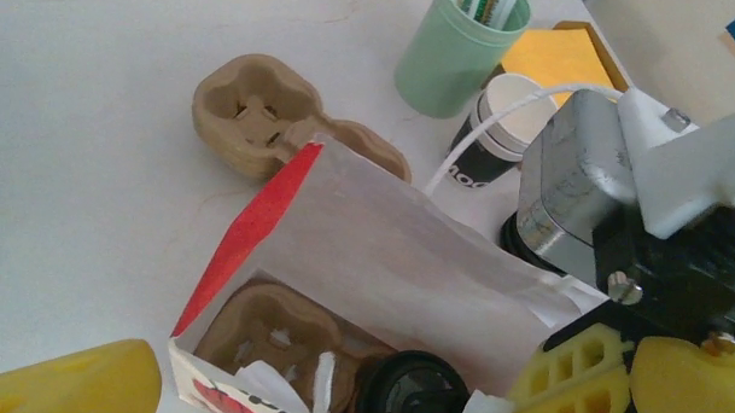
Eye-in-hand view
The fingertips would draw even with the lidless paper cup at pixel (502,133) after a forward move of 37.2 centimetres.
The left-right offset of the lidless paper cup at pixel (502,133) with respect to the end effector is 10.9 centimetres right.
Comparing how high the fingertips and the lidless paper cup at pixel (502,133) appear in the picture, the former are lower.
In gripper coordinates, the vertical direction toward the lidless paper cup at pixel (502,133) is down.
